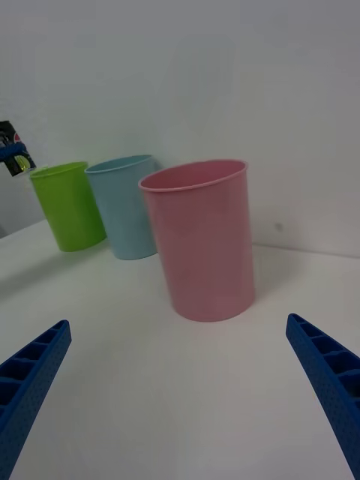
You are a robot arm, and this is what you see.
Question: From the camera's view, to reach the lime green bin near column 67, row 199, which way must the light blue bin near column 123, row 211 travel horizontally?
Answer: Left.

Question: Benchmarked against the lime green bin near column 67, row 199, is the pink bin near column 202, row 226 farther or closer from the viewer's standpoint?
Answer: Closer.

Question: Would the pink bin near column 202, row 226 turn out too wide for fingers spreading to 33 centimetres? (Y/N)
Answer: N.

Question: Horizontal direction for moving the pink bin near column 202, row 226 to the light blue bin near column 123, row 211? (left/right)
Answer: Left.

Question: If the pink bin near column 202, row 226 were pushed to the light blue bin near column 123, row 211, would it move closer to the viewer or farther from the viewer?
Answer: Farther.

